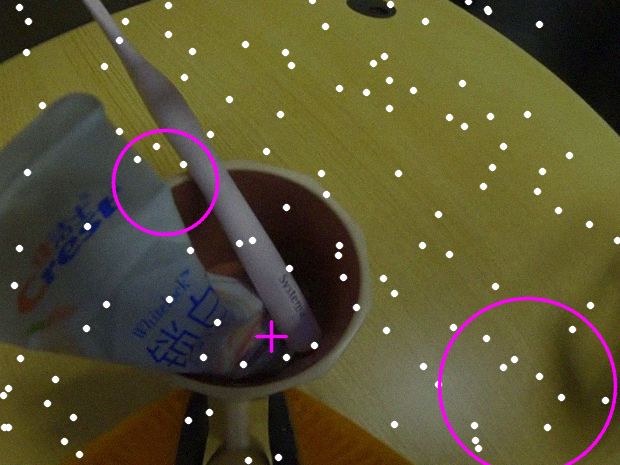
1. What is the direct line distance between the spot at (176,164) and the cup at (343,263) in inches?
6.3 inches
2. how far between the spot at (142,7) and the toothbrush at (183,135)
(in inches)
12.8 inches
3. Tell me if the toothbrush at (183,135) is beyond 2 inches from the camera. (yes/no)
yes
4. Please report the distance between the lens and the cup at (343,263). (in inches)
4.9 inches
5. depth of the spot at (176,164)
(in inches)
9.2 inches
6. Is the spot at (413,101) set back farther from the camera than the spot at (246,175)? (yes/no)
yes
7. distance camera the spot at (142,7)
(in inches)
11.7 inches
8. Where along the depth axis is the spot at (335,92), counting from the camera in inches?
11.0 inches
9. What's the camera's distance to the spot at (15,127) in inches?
8.9 inches
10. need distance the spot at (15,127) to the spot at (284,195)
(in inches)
10.0 inches
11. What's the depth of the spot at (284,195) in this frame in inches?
5.0 inches
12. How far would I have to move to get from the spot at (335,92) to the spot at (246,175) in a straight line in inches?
7.6 inches
